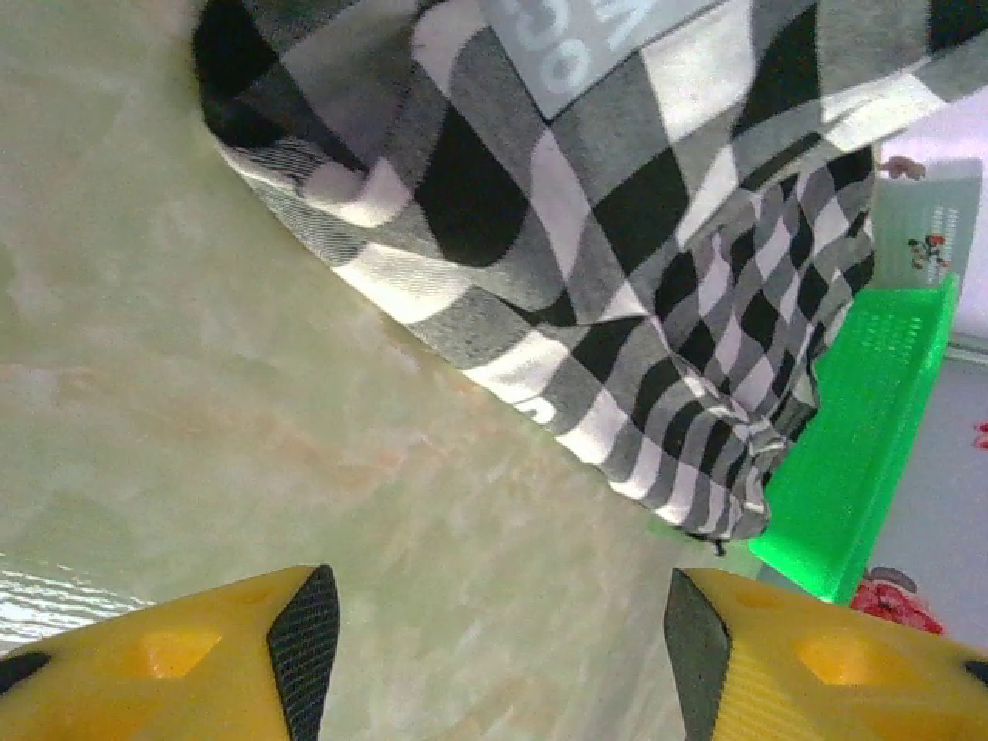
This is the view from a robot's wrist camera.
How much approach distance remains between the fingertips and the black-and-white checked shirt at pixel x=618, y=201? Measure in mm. 155 millimeters.
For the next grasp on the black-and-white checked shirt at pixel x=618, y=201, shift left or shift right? Right.
